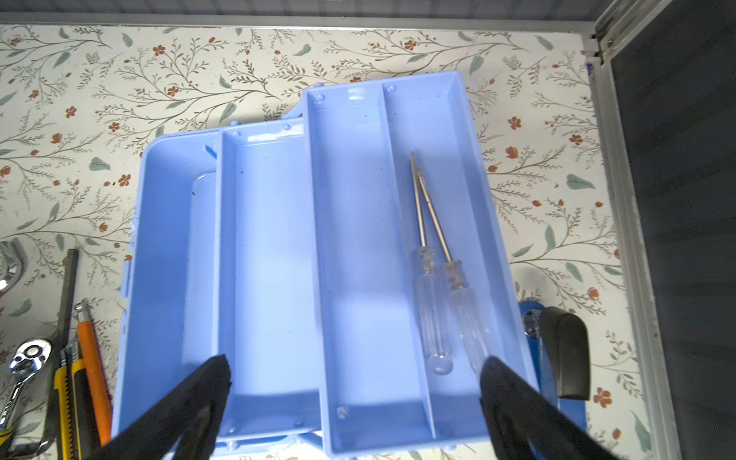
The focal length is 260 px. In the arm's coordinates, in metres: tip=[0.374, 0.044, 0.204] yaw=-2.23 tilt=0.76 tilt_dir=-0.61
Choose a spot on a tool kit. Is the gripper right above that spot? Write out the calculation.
Tool kit: pixel (295, 267)
Where the gripper would land: (357, 342)
Gap right in the picture ≈ -0.053 m
Gap up in the picture ≈ 0.052 m
Picture right, in the arm's axes = (cos(yaw), sin(yaw)) = (cos(-2.23), sin(-2.23)) = (-0.612, -0.790)
Picture up, in the arm's axes = (-sin(yaw), cos(yaw)) = (0.790, -0.612)
Move = gap right · picture right + gap up · picture up = -0.053 · (-0.612, -0.790) + 0.052 · (0.790, -0.612) = (0.074, 0.010) m
Target = tip + move = (0.374, 0.044) + (0.074, 0.010) = (0.448, 0.054) m
Length of the move = √(0.074² + 0.010²) = 0.075 m
Lined up (within 0.02 m)? 0.075 ≥ 0.02, so no
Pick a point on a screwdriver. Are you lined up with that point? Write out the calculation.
Screwdriver: pixel (464, 299)
Where the gripper would land: (357, 342)
Gap right in the picture ≈ 0.070 m
Gap up in the picture ≈ 0.025 m
Picture right, in the arm's axes = (cos(yaw), sin(yaw)) = (cos(-2.23), sin(-2.23)) = (-0.612, -0.790)
Picture up, in the arm's axes = (-sin(yaw), cos(yaw)) = (0.790, -0.612)
Move = gap right · picture right + gap up · picture up = 0.070 · (-0.612, -0.790) + 0.025 · (0.790, -0.612) = (-0.023, -0.071) m
Target = tip + move = (0.374, 0.044) + (-0.023, -0.071) = (0.351, -0.027) m
Length of the move = √((-0.023)² + (-0.071)²) = 0.075 m
Lined up (within 0.02 m)? 0.075 ≥ 0.02, so no
